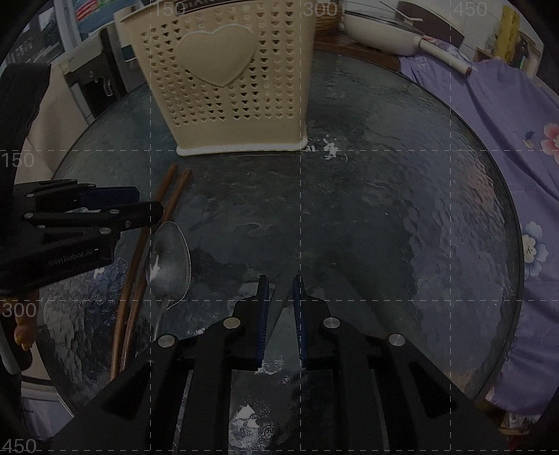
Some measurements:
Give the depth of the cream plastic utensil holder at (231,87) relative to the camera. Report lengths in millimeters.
138 millimetres
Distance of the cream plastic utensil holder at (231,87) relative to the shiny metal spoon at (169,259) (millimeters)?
132 millimetres
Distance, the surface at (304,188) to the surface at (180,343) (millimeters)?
142 millimetres
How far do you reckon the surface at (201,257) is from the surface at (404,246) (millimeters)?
151 millimetres
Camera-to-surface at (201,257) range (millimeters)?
145 millimetres
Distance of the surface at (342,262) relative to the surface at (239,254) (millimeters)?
70 millimetres
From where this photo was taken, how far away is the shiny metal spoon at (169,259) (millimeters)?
122 millimetres
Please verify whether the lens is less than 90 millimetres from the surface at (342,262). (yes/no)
No
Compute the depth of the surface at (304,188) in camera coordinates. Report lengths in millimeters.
172 millimetres
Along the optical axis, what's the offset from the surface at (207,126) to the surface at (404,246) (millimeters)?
-28 millimetres
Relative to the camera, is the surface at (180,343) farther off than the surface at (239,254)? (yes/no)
No
